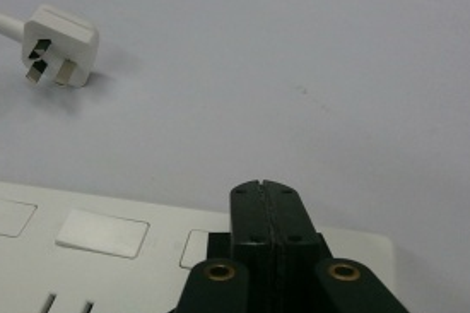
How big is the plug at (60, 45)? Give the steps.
Real span: about 3.8 cm
Edges: (22, 41), (96, 50)
Apparent span = sqrt((96 - 22)^2 + (50 - 41)^2) = 75 px
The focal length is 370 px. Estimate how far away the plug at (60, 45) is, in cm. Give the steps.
Depth = focal length * real span / apparent span = 370 * 3.8 / 75 = 18.7 cm
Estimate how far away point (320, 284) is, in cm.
6.5
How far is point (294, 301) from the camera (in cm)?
7.4
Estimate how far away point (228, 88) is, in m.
0.205
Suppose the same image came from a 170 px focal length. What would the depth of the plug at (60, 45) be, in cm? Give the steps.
Depth = focal length * real span / apparent span = 170 * 3.8 / 75 = 8.6 cm
